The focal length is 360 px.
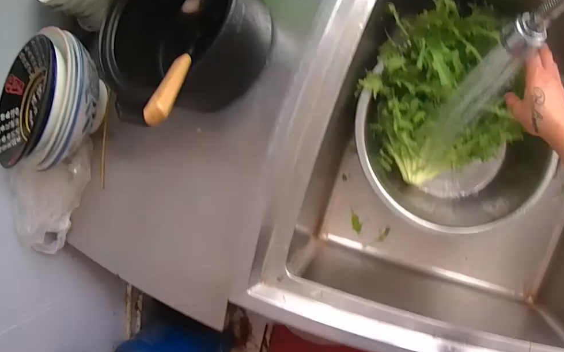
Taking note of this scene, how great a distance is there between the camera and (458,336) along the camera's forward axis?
427 millimetres

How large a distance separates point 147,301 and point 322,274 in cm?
85.4

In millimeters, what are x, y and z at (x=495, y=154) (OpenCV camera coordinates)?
(415, -50, 607)

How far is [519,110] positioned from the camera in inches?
14.27

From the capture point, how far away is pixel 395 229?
0.694m

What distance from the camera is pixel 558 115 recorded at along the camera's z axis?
0.311 m

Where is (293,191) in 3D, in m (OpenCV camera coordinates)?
(0.016, 0.020, 0.479)

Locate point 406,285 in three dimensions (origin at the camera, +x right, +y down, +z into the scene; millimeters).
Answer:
(250, 229, 675)

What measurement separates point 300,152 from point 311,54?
133 mm

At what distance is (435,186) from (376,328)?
33.6cm

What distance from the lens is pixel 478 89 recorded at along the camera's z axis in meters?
0.414

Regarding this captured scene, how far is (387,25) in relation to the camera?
22.09 inches

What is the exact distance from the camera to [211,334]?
1321 mm

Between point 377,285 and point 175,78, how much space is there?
1.829 feet

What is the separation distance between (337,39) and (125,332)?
115.4 centimetres

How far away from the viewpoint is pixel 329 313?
18.84 inches

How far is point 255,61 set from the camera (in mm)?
518
